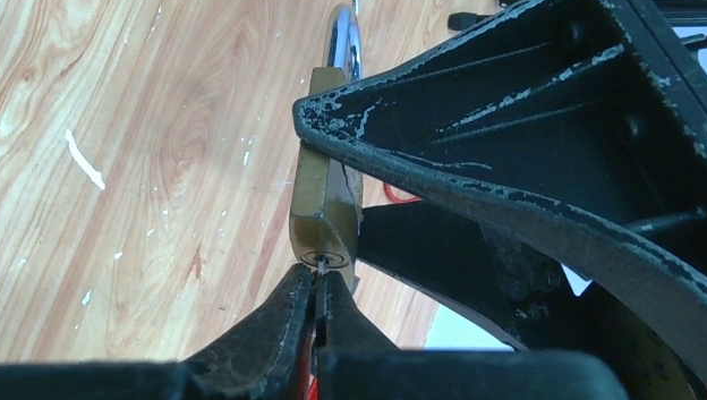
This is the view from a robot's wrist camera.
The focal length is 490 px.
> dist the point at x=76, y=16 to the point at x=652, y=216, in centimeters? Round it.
22
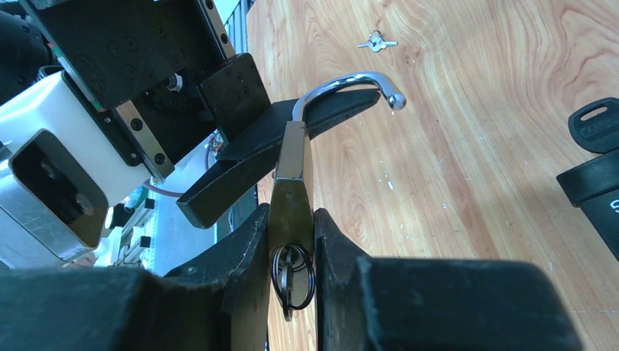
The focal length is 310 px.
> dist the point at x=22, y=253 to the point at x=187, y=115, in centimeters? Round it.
10
